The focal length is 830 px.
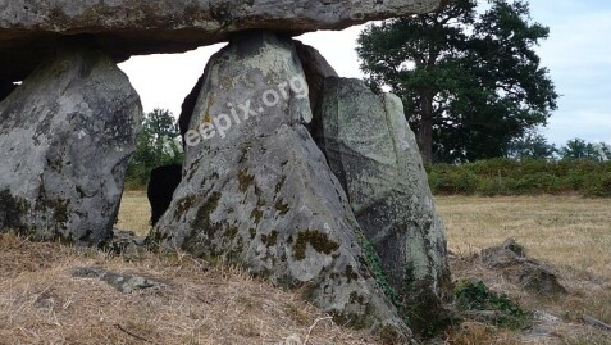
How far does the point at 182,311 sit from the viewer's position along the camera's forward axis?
5782 mm

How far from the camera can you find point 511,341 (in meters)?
7.54

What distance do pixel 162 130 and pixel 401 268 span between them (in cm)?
1992

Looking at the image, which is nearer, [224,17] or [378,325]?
[378,325]

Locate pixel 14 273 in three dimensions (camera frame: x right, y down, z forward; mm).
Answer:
(-2332, 812, 6599)

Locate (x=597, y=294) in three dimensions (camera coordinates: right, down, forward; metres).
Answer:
(3.47, 1.45, 10.12)

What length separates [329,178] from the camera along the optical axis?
788cm

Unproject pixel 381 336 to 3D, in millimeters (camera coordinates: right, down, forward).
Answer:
(591, 1286, 6598)

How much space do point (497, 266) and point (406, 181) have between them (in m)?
3.12

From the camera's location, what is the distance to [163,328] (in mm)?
5229

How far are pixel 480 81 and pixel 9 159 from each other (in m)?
29.5

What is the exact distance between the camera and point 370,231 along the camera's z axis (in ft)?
27.8

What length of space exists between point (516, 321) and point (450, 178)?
1975 cm

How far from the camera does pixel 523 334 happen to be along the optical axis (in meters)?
8.01

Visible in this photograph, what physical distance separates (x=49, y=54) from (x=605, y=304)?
22.3ft

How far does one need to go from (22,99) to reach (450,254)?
248 inches

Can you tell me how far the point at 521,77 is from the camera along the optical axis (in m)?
35.9

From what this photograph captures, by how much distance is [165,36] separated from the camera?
8524 mm

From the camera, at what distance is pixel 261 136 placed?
7820mm

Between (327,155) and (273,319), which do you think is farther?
(327,155)

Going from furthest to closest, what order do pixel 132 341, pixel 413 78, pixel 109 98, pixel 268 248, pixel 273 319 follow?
pixel 413 78
pixel 109 98
pixel 268 248
pixel 273 319
pixel 132 341

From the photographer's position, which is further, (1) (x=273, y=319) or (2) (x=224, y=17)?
(2) (x=224, y=17)

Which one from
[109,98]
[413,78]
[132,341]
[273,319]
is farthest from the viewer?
[413,78]
